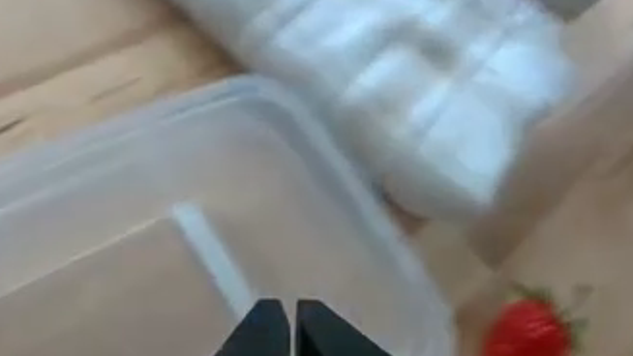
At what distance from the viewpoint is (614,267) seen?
355 millimetres

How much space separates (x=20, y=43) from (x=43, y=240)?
8.8cm

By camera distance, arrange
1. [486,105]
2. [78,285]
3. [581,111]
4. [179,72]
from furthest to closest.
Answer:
[581,111]
[486,105]
[179,72]
[78,285]

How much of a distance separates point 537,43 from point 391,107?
128mm

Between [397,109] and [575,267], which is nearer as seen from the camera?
[397,109]

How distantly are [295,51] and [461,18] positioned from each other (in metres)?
0.116

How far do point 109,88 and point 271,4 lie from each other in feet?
0.262

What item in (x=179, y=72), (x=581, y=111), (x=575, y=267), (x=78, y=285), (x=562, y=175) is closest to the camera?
(x=78, y=285)

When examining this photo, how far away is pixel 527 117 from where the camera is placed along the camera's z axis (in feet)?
1.034

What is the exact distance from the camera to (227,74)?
0.953 feet

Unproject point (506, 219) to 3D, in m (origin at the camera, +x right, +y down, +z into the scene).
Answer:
(0.096, 0.022, 0.333)

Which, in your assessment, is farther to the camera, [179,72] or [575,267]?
[575,267]

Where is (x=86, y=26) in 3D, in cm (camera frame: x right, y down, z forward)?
(-10.0, -6.6, 26.7)

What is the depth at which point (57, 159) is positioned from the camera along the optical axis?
23.1 cm

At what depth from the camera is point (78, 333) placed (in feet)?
0.670

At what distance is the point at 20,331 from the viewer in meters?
0.195

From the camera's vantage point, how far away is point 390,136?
273 millimetres

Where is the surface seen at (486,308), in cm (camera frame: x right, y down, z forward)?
(7.8, 6.1, 29.8)

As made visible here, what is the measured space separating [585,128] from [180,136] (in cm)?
26.2

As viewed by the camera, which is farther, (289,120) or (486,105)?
(486,105)

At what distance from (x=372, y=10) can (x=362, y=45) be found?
27 millimetres

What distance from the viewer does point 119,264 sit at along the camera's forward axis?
22.3 cm

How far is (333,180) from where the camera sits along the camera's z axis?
0.944 feet
